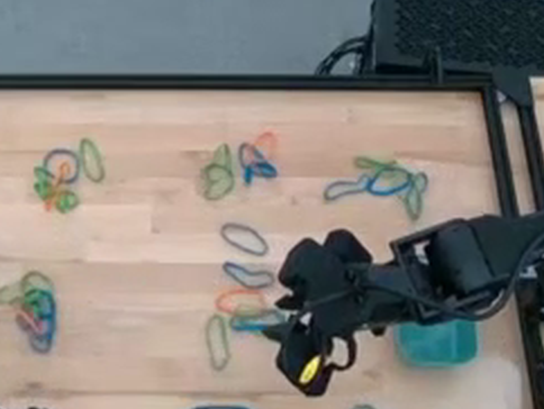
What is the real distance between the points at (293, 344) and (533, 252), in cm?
23.7
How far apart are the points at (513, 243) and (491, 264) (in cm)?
2.9
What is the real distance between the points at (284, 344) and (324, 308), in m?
0.096
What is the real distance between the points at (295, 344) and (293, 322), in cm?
4.4
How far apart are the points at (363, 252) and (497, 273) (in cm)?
20.2
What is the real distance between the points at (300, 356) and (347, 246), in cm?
14.9
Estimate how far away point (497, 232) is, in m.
0.630
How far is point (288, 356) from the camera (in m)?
0.695
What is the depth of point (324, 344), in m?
0.729
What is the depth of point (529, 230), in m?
0.631
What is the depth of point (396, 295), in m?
0.631
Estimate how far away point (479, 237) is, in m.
0.630
